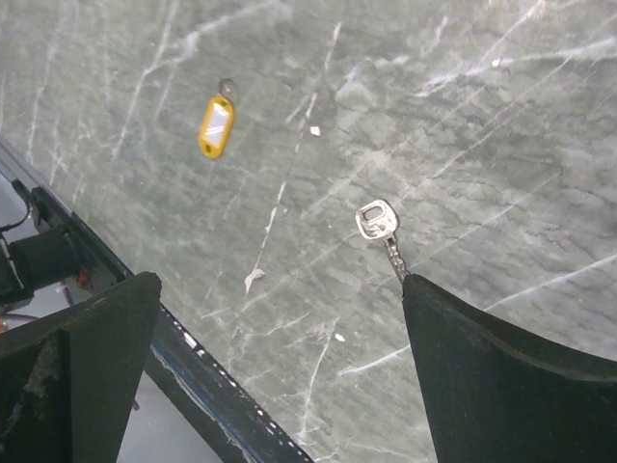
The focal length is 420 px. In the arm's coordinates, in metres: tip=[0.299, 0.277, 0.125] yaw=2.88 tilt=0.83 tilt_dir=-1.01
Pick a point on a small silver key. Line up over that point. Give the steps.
Small silver key: at (376, 217)
Where the gripper would land: (413, 209)
Error right in the picture: about -0.022 m
Error up in the picture: about -0.009 m
Picture right, in the arm's axes = (cos(yaw), sin(yaw)) = (cos(2.88), sin(2.88)) = (-0.966, 0.259)
Picture up, in the arm's axes = (-sin(yaw), cos(yaw)) = (-0.259, -0.966)
Move = error right * picture right + error up * picture up = -0.022 * (-0.966, 0.259) + (-0.009) * (-0.259, -0.966) = (0.024, 0.003) m
Goal = tip + move = (0.299, 0.277) + (0.024, 0.003) = (0.323, 0.280) m
Length of the move = sqrt(0.024^2 + 0.003^2) = 0.024 m
Already lined up (within 0.02 m)? 0.024 >= 0.02, so no
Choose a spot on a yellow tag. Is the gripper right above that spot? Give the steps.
Yellow tag: at (217, 122)
Where the gripper would land: (413, 209)
Error right in the picture: about -0.150 m
Error up in the picture: about 0.039 m
Picture right, in the arm's axes = (cos(yaw), sin(yaw)) = (cos(2.88), sin(2.88)) = (-0.966, 0.259)
Picture up, in the arm's axes = (-sin(yaw), cos(yaw)) = (-0.259, -0.966)
Move = error right * picture right + error up * picture up = -0.150 * (-0.966, 0.259) + 0.039 * (-0.259, -0.966) = (0.135, -0.077) m
Goal = tip + move = (0.299, 0.277) + (0.135, -0.077) = (0.434, 0.200) m
Length of the move = sqrt(0.135^2 + (-0.077)^2) = 0.155 m
Lined up (within 0.02 m)? 0.155 >= 0.02, so no
